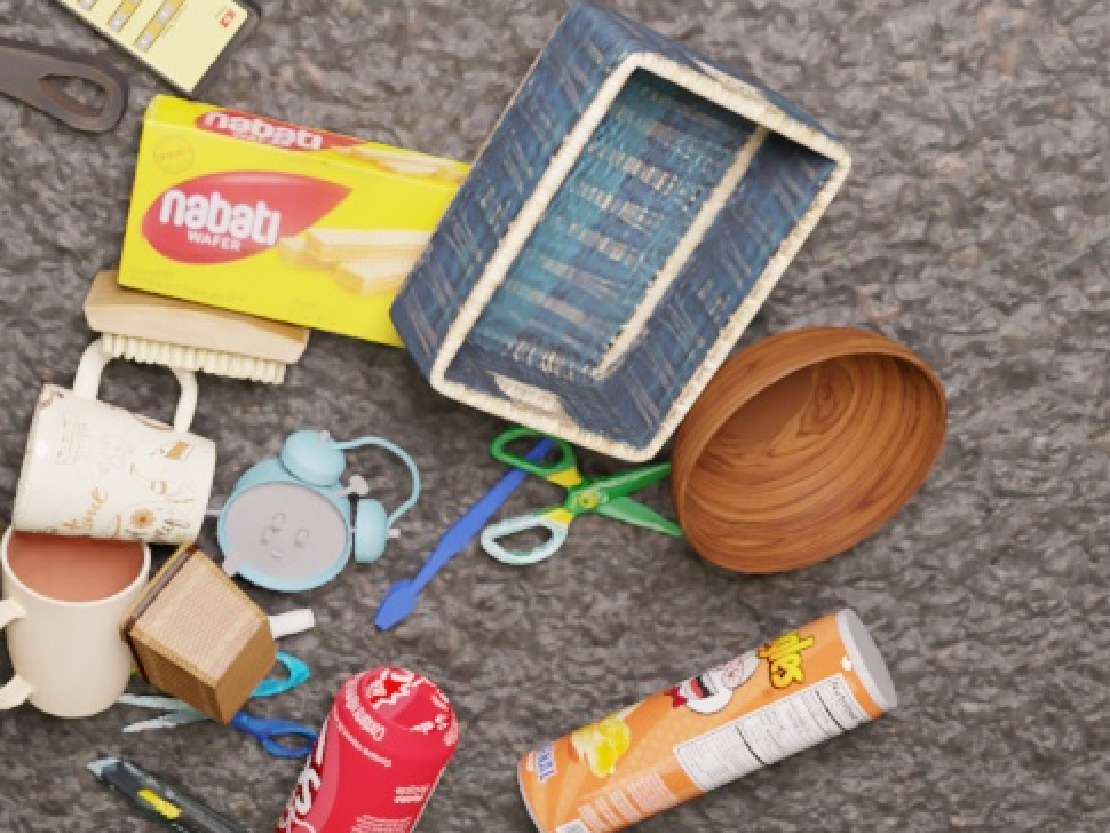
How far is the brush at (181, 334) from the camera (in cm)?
109.9
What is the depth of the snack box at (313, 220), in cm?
106.7
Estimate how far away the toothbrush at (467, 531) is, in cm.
117.0
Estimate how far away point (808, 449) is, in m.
1.047
